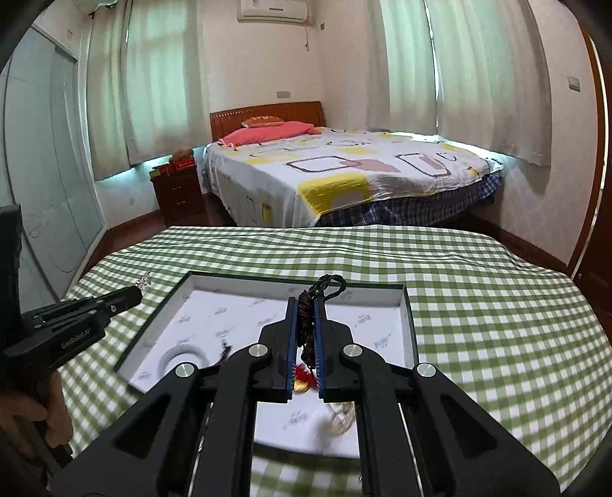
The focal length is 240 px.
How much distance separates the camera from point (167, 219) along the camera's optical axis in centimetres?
197.5

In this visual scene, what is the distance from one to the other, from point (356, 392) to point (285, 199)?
0.600 m

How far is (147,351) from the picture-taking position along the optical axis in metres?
0.244

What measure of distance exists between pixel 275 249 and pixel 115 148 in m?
2.337

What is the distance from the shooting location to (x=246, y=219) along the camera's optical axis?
3.534 feet

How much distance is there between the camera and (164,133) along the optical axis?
6.081 ft

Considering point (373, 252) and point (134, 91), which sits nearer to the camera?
point (373, 252)

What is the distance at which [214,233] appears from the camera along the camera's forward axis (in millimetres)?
597

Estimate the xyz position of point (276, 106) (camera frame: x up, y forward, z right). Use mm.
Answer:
(1593, 2340, -342)

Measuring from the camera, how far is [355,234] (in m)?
0.507

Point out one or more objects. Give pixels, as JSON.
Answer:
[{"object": "dark braided cord necklace", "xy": [325, 287]}]

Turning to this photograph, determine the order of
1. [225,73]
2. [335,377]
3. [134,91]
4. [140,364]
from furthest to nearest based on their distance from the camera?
[225,73] > [134,91] > [140,364] > [335,377]

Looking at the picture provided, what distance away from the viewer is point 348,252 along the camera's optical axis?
413 millimetres

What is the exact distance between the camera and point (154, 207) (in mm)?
2153

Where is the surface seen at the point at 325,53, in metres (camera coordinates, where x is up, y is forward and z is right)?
(2.309, 2.118, 0.226)

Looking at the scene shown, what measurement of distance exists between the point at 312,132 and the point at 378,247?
201.1cm

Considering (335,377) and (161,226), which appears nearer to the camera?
(335,377)

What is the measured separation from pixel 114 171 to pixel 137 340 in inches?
93.67
